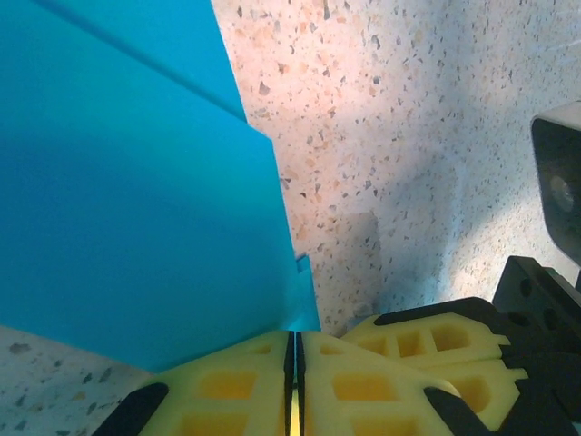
How far off is the spot at (145, 197) from whoever took this picture, in mm? Answer in JSON. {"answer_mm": 58}
the depth at the spot at (560, 320), in mm? Answer in JSON. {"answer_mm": 104}
Of the spot at (481, 39) and the spot at (72, 149), which one is farther from the camera? Answer in JSON. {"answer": "spot at (481, 39)"}
Out of the spot at (502, 287) and the spot at (534, 355), which one is the farther away? Answer in JSON. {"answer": "spot at (502, 287)"}
Please verify whether the lens is less than 290 mm from the spot at (529, 292). Answer in JSON. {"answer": true}
Estimate the distance that separates the spot at (560, 320) and the spot at (481, 39). Measure in mm. Answer in JSON. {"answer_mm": 112}
